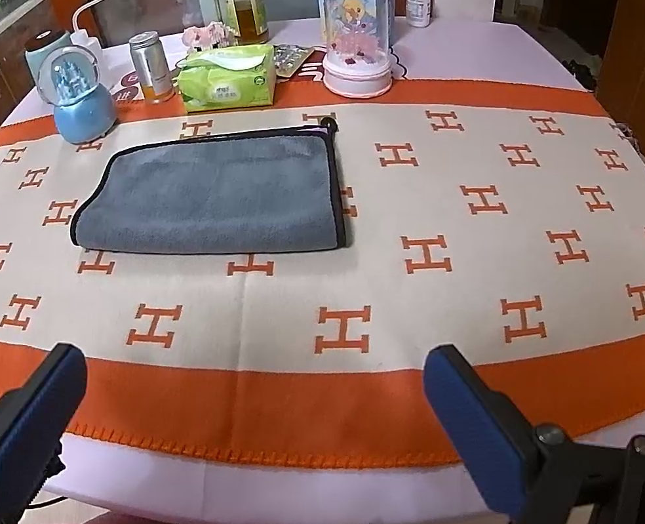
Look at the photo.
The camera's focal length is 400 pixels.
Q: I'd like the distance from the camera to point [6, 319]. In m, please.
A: around 0.344 metres
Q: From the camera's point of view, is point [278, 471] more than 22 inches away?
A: no
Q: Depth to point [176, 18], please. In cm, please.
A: around 77.5 centimetres
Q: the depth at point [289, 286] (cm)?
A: around 37.4 centimetres
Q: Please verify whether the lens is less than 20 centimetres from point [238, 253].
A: no
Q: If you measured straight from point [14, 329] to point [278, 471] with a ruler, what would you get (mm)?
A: around 317 millimetres
